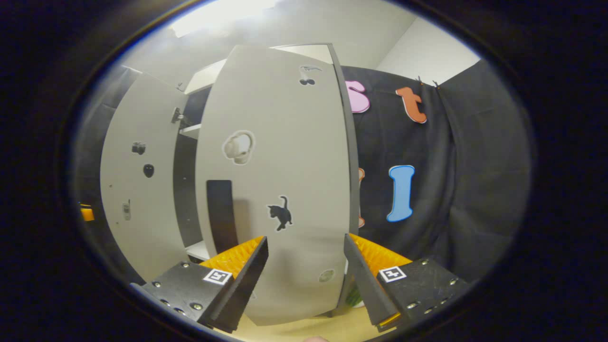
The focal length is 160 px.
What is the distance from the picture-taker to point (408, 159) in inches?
25.20

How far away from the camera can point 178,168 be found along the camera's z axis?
362 mm

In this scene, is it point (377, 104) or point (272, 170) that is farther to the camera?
point (377, 104)

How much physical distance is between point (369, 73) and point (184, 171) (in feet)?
3.507

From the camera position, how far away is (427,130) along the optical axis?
2.033 feet

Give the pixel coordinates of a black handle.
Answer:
(221, 213)

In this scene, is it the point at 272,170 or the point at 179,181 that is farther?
the point at 179,181

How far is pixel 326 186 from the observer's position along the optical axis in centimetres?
27.0

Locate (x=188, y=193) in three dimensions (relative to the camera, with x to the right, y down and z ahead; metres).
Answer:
(-0.403, 0.072, 0.412)

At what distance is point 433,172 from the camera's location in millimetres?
620

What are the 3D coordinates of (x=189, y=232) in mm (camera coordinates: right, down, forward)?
(-408, 231, 390)

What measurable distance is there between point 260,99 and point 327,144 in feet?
0.512

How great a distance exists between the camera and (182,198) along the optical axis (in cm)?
38.0

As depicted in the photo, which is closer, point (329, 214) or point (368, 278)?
point (368, 278)

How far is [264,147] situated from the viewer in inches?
9.26

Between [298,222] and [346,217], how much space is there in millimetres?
94

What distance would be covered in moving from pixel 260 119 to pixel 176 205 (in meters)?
0.410

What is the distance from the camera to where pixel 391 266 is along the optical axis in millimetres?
79
